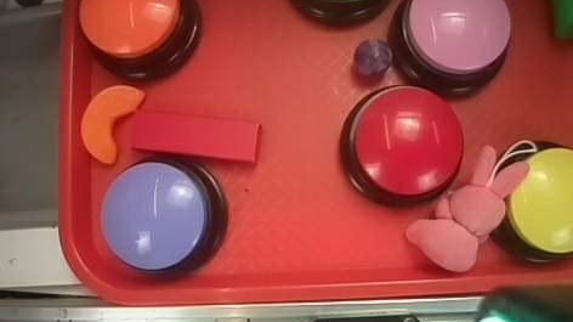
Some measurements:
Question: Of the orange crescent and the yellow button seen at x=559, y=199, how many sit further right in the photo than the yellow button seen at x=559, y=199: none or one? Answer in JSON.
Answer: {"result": "none"}

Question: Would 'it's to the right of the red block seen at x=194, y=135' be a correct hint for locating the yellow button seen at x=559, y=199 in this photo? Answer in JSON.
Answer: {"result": "yes"}

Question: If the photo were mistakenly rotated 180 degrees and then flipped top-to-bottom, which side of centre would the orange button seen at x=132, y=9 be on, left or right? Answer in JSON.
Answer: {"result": "right"}

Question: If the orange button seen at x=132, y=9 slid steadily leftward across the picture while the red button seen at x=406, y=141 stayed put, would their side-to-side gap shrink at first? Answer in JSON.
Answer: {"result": "no"}

